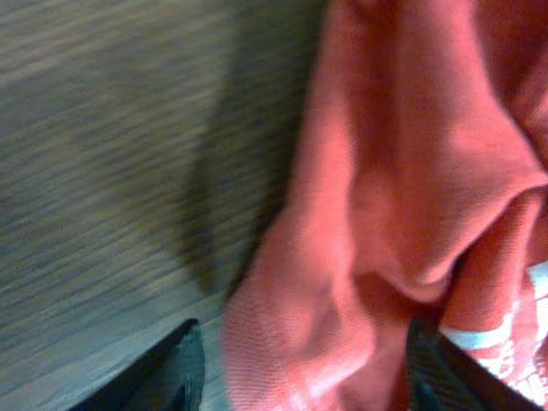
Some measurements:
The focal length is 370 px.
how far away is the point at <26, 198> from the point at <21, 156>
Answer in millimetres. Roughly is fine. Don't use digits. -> Ten millimetres.
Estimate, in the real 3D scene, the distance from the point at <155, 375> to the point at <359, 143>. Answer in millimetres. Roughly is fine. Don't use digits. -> Sixty-seven millimetres.
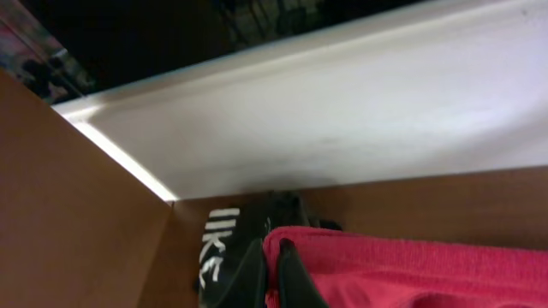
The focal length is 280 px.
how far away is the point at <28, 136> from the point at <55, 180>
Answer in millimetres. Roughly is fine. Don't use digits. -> Ninety-four millimetres.
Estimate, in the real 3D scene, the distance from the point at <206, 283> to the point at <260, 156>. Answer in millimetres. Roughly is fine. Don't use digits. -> Two hundred ninety millimetres.
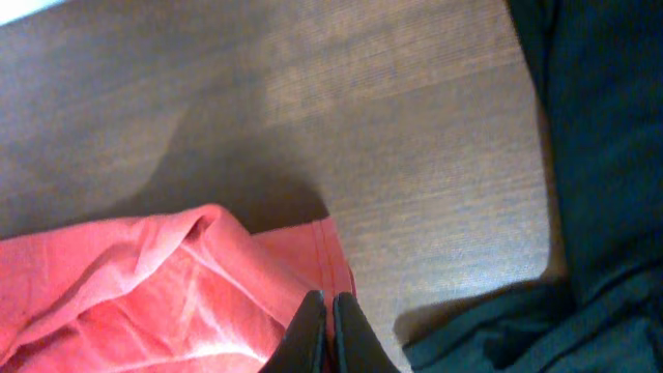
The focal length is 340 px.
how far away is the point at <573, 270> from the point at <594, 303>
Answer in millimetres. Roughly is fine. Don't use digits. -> Twenty millimetres.
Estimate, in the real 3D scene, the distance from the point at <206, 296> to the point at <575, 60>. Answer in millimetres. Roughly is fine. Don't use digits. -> Two hundred eighty-five millimetres.
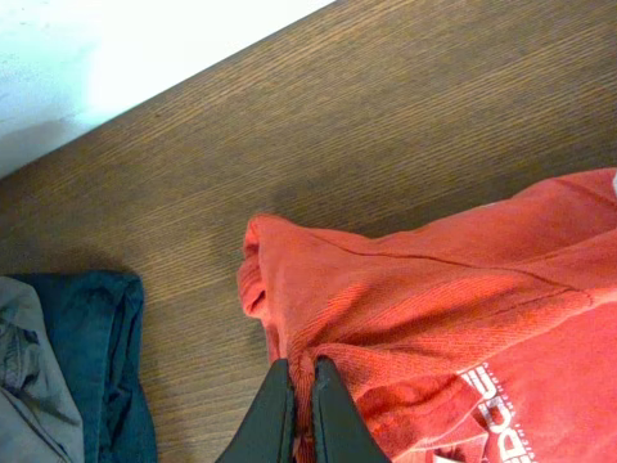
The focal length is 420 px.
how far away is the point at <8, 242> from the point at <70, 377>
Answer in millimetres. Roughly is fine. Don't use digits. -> One hundred fifty-five millimetres.
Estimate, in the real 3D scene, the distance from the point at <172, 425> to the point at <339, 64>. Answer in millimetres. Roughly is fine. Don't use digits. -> Two hundred seventy-eight millimetres.
